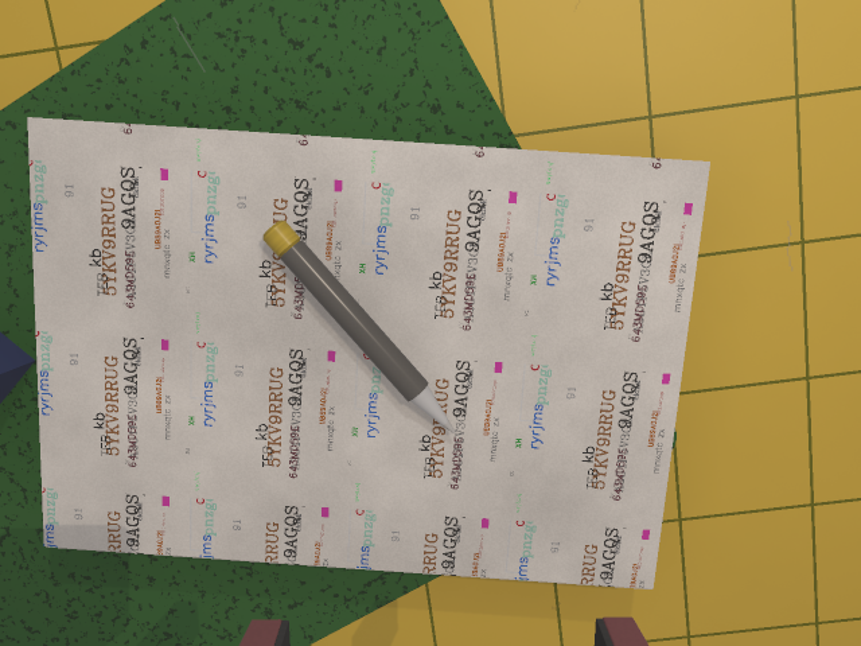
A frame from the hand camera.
Which way, up or down in its own camera frame, should the end effector shift to point directly at the pen?

Up.

Estimate the distance between the fingertips and the book. Measure in cm. No need to be exact.

13 centimetres.

how much sideways and how much vertical for the gripper to target the surface at column 261, row 287
Measure in cm. No need to be exact.

6 centimetres left, then 5 centimetres up.

What is the forward (approach-axis) distance from the jaw tips to the pen? Measure in cm. No need to be exact.

11 centimetres.

depth from camera for the surface at column 182, row 294
Measure in cm. No need to be exact.

25 centimetres.

To center the gripper on the pen, go left or right?

Left.

sideways offset the surface at column 182, row 294 vs gripper
Measure in cm. No need to be exact.

9 centimetres left.

right of the claw: the surface at column 495, row 582? Return a boolean.

True

